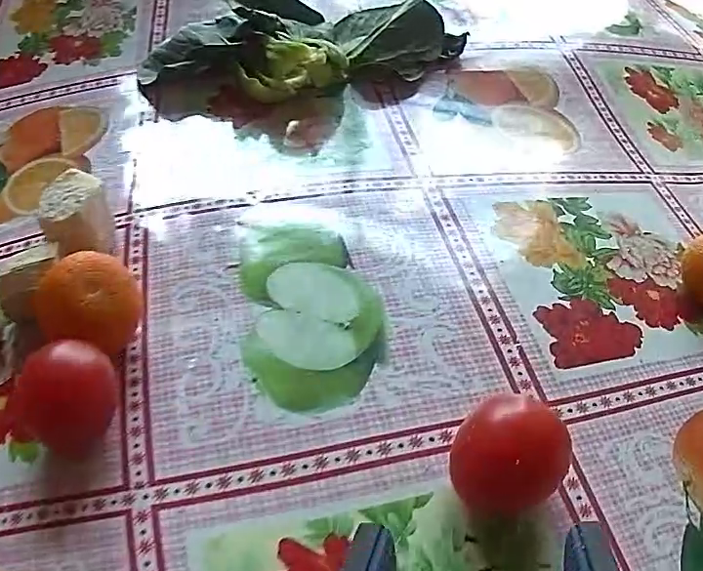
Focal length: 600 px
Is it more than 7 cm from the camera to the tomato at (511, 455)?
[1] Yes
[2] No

1

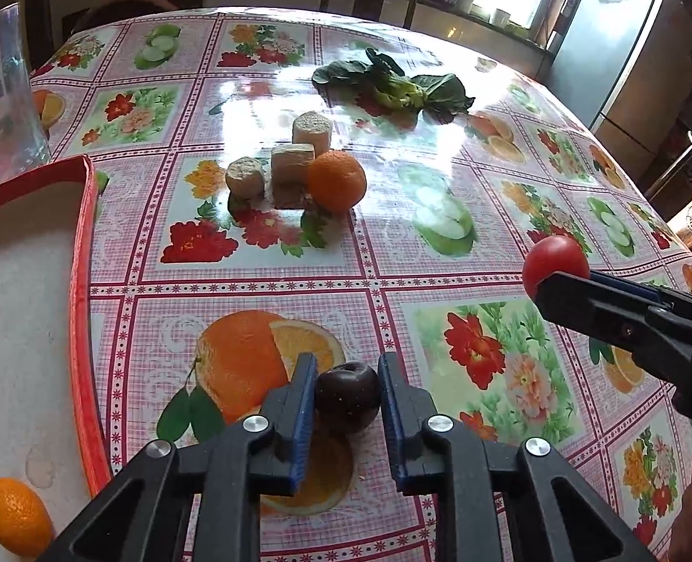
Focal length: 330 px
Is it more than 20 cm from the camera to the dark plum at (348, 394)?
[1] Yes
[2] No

2

